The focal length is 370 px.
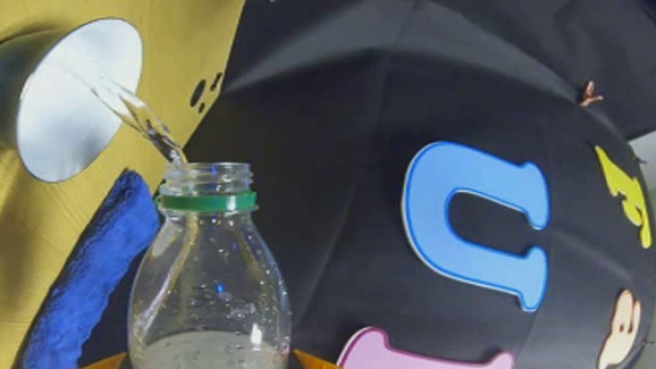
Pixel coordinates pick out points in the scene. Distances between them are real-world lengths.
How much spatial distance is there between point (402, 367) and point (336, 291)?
16.1 centimetres

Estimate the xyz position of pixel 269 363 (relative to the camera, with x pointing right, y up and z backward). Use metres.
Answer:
(-0.016, -0.068, -0.111)

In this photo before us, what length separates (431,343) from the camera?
1.599 feet

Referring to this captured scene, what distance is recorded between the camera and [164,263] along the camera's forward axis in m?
0.108

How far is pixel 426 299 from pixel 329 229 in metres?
0.201

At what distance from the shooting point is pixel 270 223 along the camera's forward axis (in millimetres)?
629

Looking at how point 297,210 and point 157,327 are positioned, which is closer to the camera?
point 157,327

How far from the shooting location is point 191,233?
111 mm

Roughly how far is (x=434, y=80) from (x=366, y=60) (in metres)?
0.155

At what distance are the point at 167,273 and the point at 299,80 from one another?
2.327 feet

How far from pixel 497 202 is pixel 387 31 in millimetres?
470

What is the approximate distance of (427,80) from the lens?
30.93 inches

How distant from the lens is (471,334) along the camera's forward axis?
0.504 meters

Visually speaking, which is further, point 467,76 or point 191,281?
point 467,76

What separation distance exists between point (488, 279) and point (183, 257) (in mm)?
572

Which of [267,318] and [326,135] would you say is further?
[326,135]

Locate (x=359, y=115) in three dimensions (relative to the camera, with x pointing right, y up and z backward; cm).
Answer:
(6.9, 15.8, -75.2)

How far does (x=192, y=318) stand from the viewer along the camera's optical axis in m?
0.102

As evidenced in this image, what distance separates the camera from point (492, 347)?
0.496m

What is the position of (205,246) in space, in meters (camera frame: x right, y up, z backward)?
(-0.038, -0.022, -0.111)

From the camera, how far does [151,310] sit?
0.337 ft
